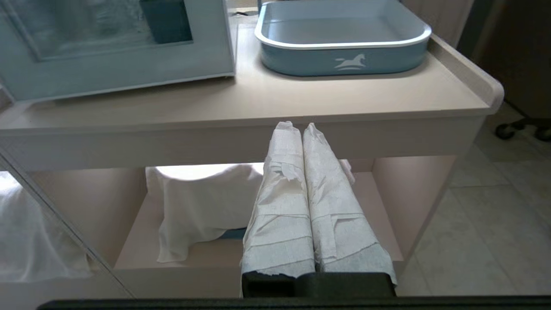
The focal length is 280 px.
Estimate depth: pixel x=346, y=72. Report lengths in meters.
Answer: 0.521
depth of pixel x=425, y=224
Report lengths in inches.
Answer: 25.9
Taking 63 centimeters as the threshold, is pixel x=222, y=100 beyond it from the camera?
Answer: no
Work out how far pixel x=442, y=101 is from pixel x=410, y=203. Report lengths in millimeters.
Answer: 351
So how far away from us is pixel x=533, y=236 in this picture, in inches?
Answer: 50.5
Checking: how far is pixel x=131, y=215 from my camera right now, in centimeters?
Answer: 88.5
